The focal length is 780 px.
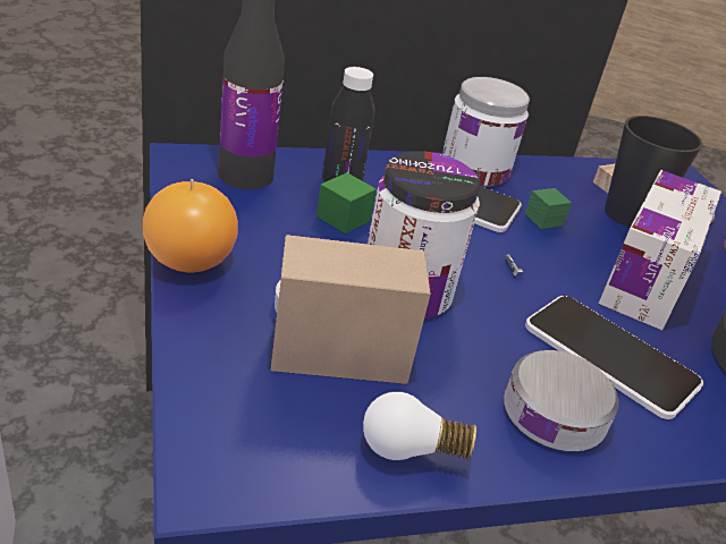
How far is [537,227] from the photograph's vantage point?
870mm

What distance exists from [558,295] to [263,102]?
0.350 m

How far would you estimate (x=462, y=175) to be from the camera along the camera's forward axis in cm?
66.5

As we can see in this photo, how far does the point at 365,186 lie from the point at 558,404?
1.041 feet

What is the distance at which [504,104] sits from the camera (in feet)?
2.834

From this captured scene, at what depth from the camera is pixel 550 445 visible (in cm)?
59.6

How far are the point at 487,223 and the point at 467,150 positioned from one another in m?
0.102

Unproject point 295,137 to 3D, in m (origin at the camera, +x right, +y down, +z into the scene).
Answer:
(-0.107, -0.214, 1.247)

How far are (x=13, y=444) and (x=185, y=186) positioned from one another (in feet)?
2.940

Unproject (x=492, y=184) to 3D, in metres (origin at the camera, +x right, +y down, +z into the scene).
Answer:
(0.153, -0.103, 0.920)

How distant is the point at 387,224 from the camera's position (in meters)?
0.657

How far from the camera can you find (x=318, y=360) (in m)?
0.619

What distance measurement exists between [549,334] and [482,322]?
0.199 ft

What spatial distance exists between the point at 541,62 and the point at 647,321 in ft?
2.093

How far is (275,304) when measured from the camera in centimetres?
68.6

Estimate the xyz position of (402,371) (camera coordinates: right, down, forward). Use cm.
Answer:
(3.1, 7.9, 62.7)

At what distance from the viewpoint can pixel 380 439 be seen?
1.788 feet

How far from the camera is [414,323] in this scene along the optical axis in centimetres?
59.8
